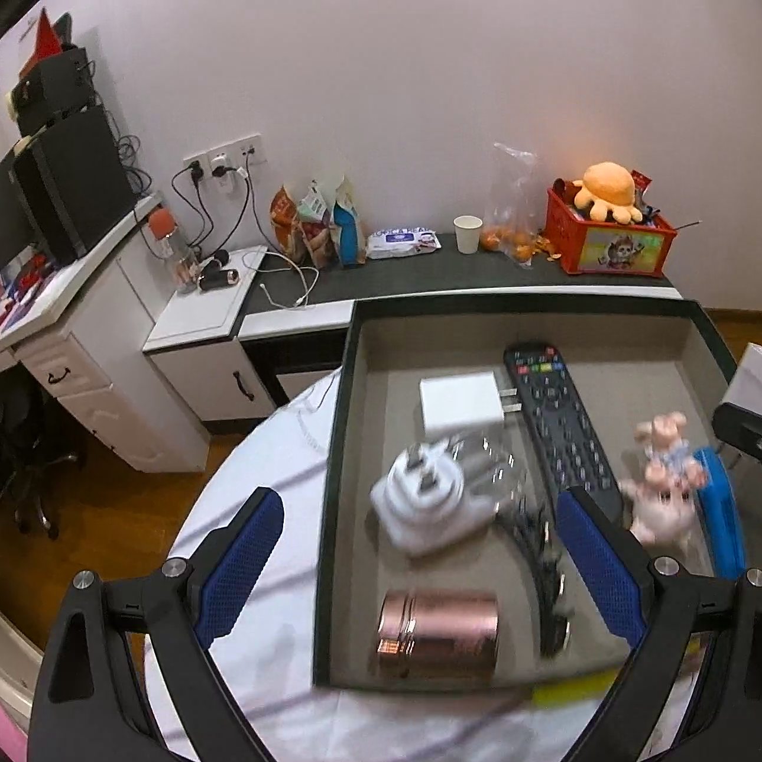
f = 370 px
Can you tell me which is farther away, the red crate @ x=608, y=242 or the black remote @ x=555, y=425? The red crate
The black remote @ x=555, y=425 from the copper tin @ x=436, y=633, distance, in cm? ~14 centimeters
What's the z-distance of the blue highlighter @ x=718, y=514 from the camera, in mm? ~167 millimeters
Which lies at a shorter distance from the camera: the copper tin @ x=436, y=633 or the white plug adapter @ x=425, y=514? The copper tin
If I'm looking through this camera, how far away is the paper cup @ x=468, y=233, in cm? ~89 centimeters
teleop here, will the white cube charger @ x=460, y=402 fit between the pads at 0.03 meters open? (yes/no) No
